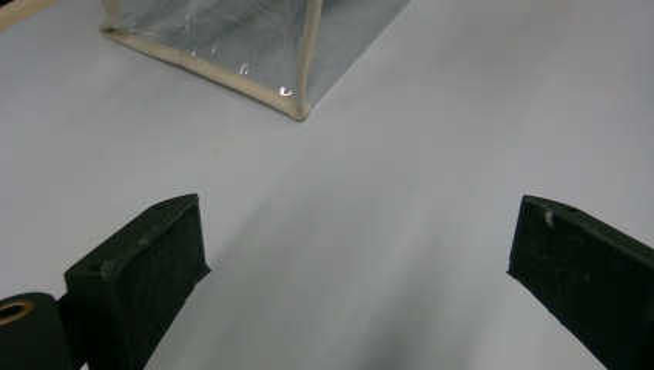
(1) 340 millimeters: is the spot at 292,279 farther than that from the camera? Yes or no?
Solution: No.
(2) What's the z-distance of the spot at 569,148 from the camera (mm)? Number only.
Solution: 211
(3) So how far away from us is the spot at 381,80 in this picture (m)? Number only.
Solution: 0.249
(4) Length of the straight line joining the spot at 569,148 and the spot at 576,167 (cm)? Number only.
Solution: 1.5
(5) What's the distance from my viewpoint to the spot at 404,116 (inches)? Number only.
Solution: 9.0
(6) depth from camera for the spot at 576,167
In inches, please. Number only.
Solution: 8.0
